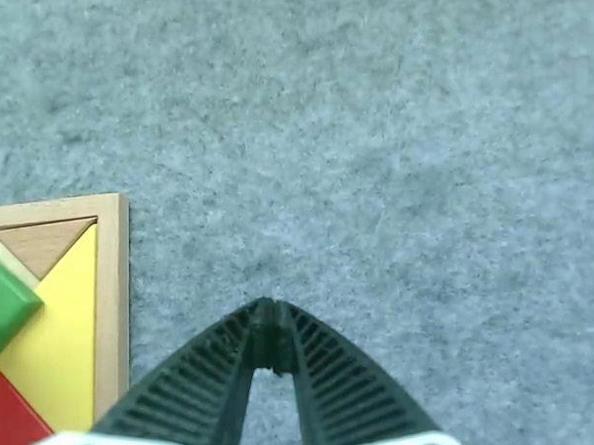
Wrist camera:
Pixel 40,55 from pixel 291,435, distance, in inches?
Roughly 8.5 in in a straight line.
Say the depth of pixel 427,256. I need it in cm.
Approximately 17.2 cm.
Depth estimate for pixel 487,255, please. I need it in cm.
16.8 cm, roughly.
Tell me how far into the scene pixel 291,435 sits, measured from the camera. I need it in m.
The camera is 0.164 m from pixel 291,435.
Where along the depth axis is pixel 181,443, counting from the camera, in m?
The camera is 0.077 m from pixel 181,443.
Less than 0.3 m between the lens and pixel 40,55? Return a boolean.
True
